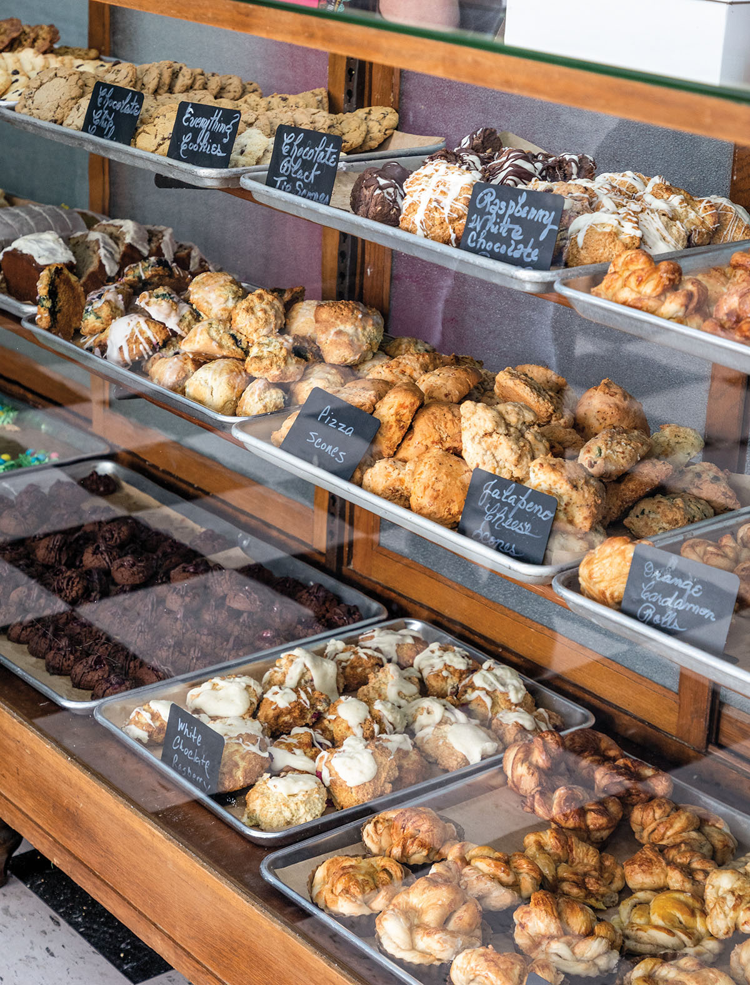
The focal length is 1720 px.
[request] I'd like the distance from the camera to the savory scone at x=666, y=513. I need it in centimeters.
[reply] Approximately 167.5 centimeters.
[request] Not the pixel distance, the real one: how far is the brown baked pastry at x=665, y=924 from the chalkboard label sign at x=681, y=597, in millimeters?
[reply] roughly 355 millimeters
